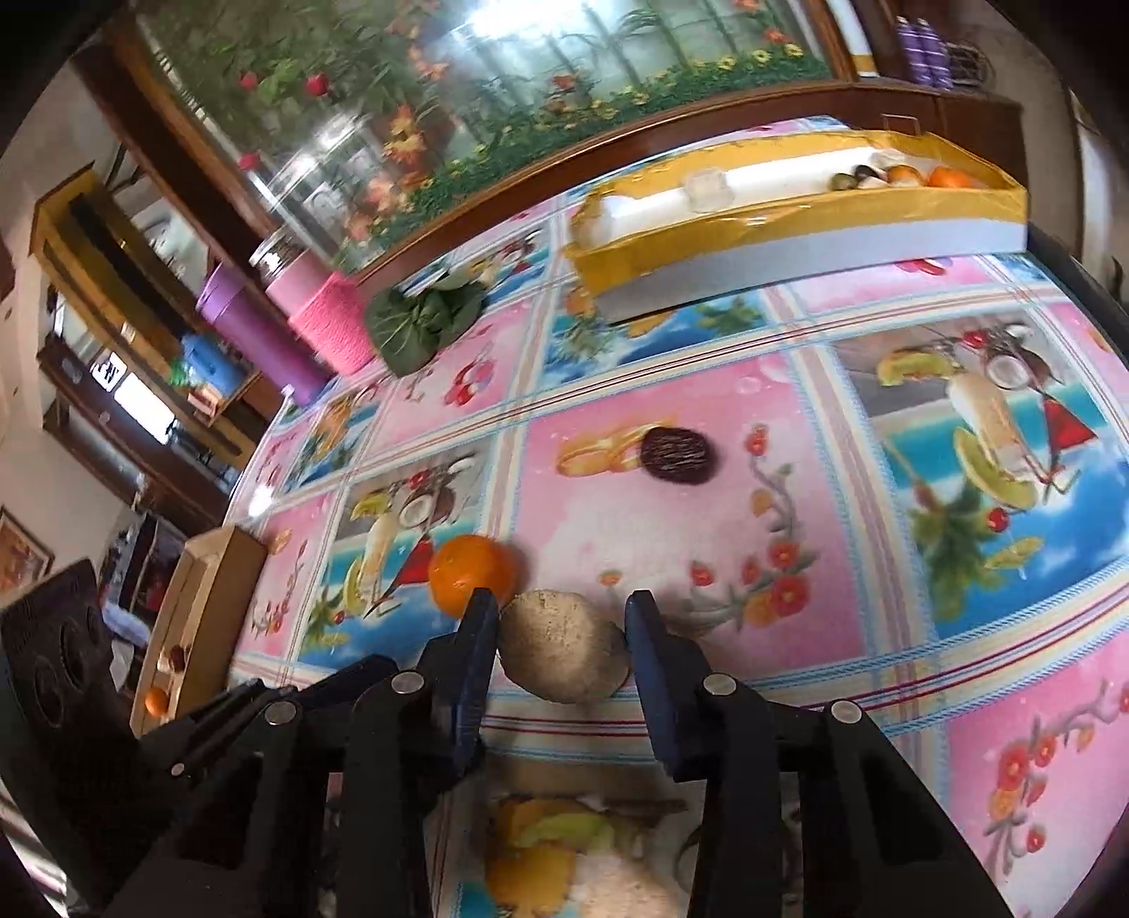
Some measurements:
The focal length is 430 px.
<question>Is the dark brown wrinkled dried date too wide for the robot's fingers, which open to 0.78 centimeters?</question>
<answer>Yes.</answer>
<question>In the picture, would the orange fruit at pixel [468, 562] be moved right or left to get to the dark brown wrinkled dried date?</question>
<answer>right</answer>
